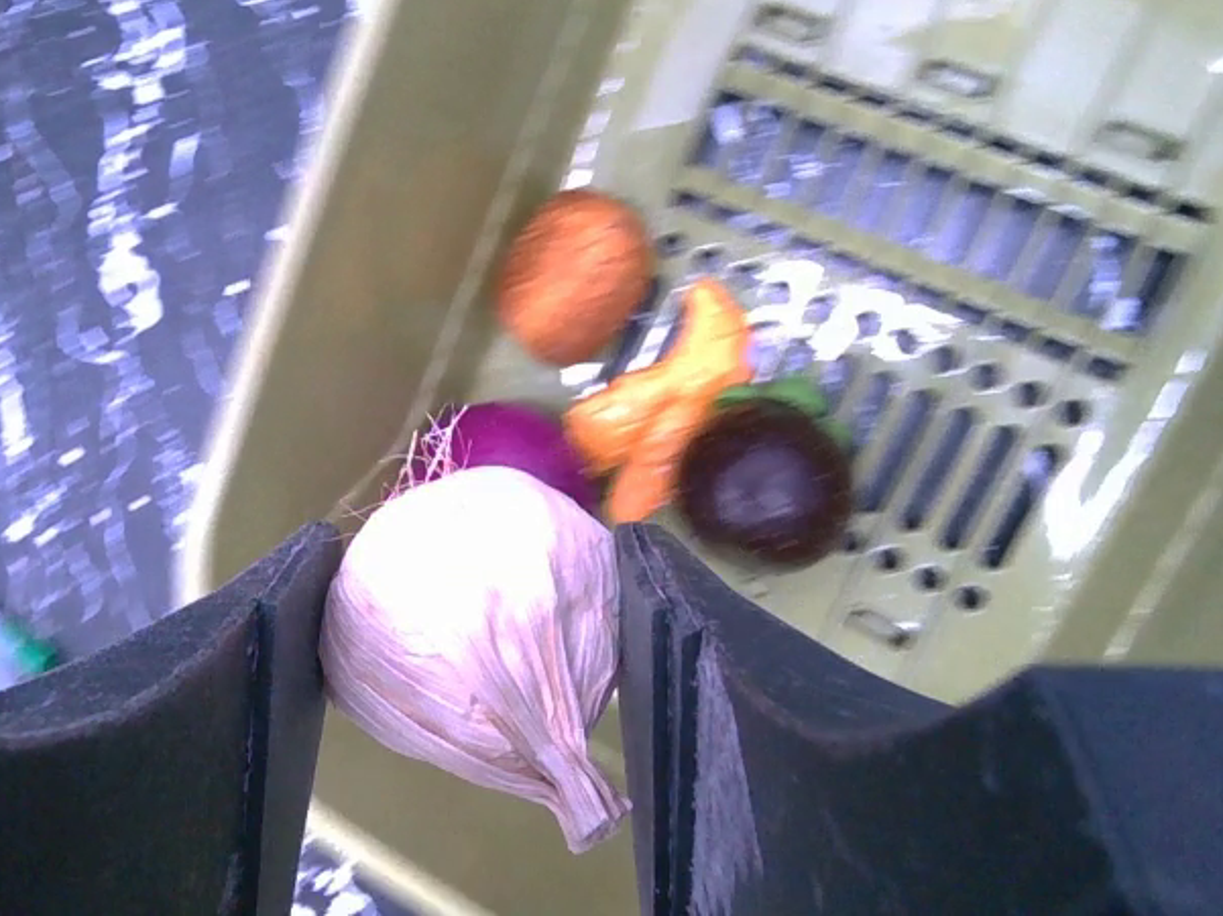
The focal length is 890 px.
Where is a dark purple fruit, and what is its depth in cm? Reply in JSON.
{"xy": [764, 473], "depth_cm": 29.6}
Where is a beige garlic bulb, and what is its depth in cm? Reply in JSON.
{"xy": [471, 615], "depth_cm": 11.5}
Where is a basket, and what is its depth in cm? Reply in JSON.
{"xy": [1014, 153], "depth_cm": 32.1}
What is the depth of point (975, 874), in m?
0.039
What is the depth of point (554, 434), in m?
0.344
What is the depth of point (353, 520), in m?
0.329
